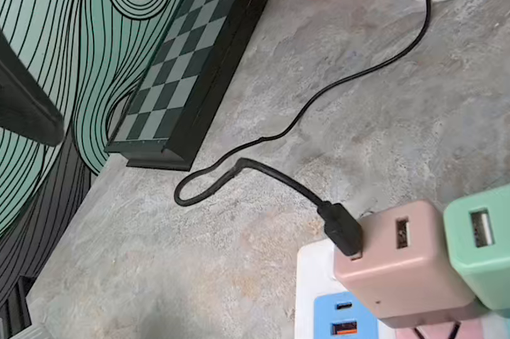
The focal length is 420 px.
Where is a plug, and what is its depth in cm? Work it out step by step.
Location: (400, 278)
Edges: (357, 297), (447, 254)
Apparent size = √((447 − 357)² + (297 − 254)²) = 100 px
Actual size ≈ 3.7 cm
Depth = focal length × actual size ÷ apparent size = 420 × 3.7 ÷ 100 = 15.5 cm
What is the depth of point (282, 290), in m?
0.291
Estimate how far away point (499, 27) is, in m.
0.261
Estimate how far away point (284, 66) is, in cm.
41.3
